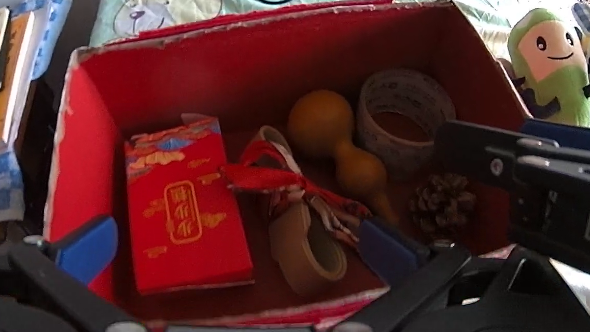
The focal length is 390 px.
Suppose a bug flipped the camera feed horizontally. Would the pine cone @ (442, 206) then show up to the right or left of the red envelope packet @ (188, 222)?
Left.

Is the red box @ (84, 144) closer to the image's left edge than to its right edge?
Yes.

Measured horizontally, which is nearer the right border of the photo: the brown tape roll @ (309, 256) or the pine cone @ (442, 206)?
The pine cone.

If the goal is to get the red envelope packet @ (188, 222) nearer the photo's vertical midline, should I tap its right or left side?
Left.

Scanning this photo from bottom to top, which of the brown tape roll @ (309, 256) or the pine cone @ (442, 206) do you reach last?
The pine cone.

